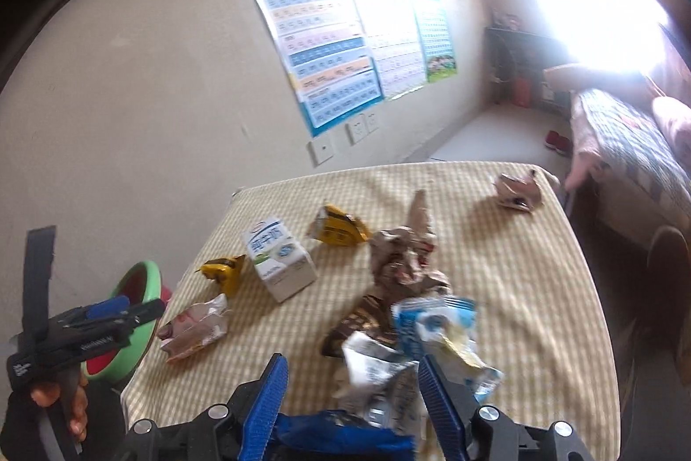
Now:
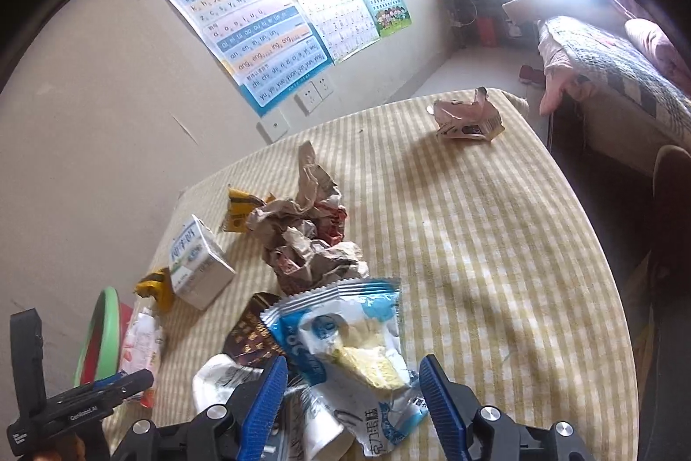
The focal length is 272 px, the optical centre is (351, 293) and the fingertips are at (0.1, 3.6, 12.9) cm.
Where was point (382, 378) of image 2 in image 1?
[470, 361]
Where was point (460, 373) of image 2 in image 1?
[508, 369]
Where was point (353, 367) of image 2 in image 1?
[455, 352]
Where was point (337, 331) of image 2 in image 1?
[441, 328]
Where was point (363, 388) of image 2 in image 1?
[457, 367]
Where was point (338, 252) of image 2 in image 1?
[436, 275]
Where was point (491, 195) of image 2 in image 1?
[529, 255]
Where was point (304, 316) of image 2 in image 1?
[420, 314]
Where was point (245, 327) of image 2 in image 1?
[357, 319]
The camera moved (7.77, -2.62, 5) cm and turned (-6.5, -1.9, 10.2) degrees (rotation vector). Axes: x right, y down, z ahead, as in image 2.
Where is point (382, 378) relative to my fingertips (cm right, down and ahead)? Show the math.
Match in image 1: (470, 361)
Lens distortion: too large to triangulate
Estimated depth ≈ 11.5 cm
Right of the camera ≈ 1.3 cm
Down from the camera ≈ 3.8 cm
Offset = (right, down, depth) - fingertips = (1.3, 3.8, 11.5) - (0.1, 3.6, 12.9) = (1.2, 0.2, -1.4) cm
Between the fingers? yes
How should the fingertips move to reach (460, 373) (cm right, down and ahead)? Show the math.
Match in image 1: (508, 369)
Lens distortion: too large to triangulate
Estimated depth ≈ 13.1 cm
Right of the camera ≈ 5.7 cm
Down from the camera ≈ 4.2 cm
Offset = (right, down, depth) - fingertips = (5.7, 4.2, 13.1) - (0.1, 3.6, 12.9) = (5.6, 0.6, 0.2) cm
Between the fingers? no
